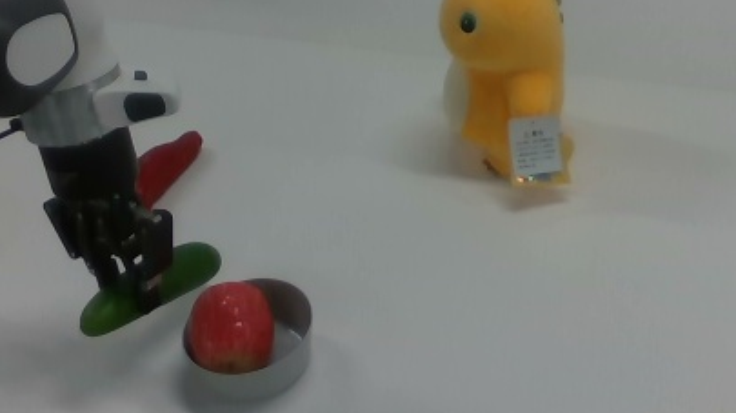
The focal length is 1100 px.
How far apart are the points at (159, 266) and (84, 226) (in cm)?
7.5
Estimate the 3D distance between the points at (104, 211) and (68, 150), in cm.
6.7
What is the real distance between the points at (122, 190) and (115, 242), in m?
0.050
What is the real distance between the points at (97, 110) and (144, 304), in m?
0.193
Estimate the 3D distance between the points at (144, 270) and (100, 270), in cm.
7.0
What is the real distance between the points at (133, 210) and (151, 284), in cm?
7.8
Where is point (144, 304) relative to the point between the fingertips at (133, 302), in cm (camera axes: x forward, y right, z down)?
-2.9, 1.6, -0.4
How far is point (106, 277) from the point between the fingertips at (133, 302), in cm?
3.4
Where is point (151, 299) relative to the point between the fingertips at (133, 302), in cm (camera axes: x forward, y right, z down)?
-3.2, 2.3, -0.9
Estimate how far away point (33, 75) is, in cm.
79.6
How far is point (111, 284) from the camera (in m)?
1.005
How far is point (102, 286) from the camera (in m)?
0.997
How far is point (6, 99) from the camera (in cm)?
78.6
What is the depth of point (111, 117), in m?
0.892
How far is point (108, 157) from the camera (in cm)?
91.0
